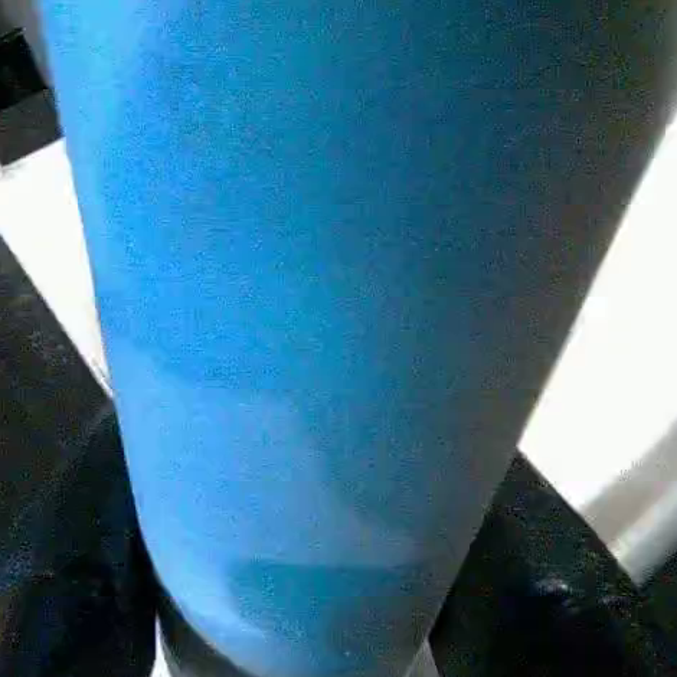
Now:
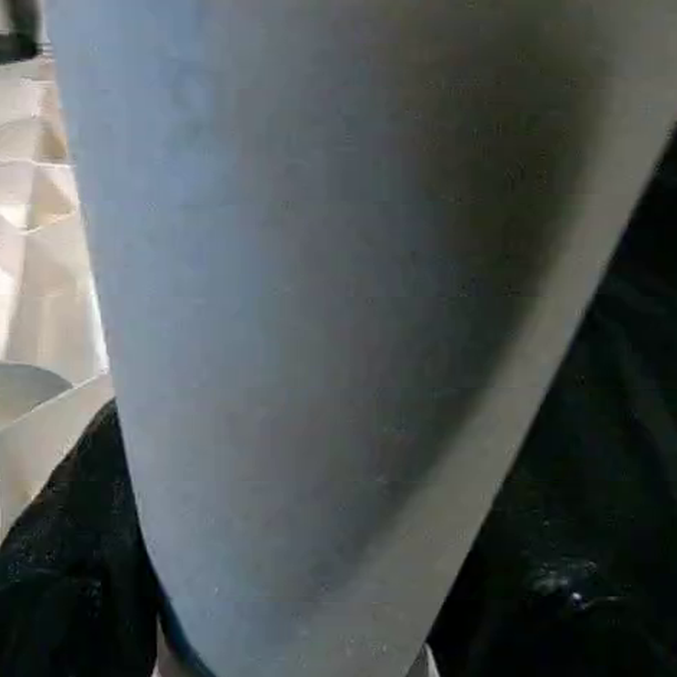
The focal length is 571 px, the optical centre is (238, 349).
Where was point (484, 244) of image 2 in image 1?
moved
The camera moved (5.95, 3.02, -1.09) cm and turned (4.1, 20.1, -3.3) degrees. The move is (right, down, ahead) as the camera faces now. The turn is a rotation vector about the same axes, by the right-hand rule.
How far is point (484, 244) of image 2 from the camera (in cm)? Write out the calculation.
Same point in image 1: it moved, so can't triangulate
Estimated depth ≈ 4.1 cm
